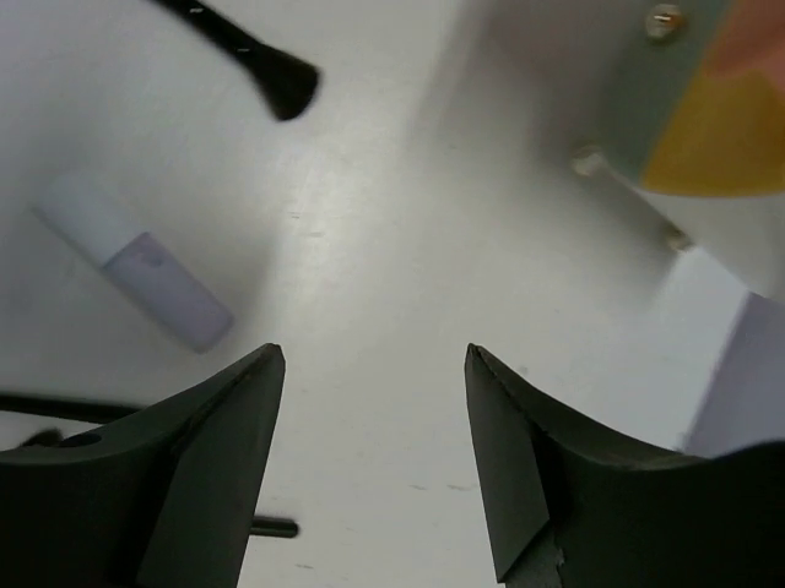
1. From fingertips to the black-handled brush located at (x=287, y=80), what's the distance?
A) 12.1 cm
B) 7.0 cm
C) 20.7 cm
C) 20.7 cm
